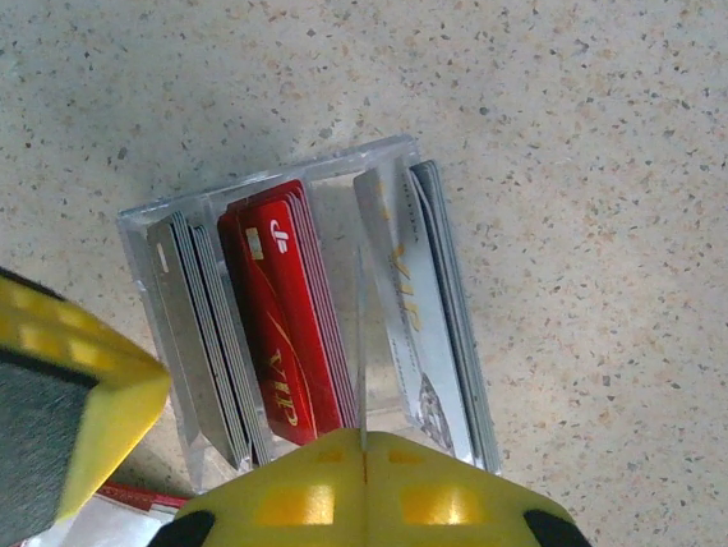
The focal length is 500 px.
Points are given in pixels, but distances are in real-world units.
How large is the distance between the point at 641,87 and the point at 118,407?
0.681 feet

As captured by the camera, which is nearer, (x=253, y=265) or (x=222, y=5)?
(x=253, y=265)

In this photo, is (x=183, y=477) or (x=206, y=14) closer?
(x=206, y=14)

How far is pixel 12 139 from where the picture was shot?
8.15 inches

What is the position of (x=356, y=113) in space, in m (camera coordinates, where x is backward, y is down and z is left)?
(-0.199, -0.064, 0.003)

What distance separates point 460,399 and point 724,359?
0.462 feet

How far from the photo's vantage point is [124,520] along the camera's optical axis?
21.1 centimetres

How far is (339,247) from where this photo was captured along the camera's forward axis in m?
0.21

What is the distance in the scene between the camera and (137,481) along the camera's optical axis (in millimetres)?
226

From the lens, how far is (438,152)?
19.9 centimetres

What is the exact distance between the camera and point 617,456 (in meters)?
0.21

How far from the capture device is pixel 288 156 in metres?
0.20

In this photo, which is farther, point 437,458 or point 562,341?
point 562,341

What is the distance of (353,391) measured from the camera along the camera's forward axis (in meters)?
0.16

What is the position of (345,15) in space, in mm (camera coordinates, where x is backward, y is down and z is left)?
(-193, -101, 7)

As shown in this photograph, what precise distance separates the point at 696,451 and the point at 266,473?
8.39 inches

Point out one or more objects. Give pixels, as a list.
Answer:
- clear plastic box [153, 233]
- card holder [342, 303]

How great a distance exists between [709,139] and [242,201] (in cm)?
18.0
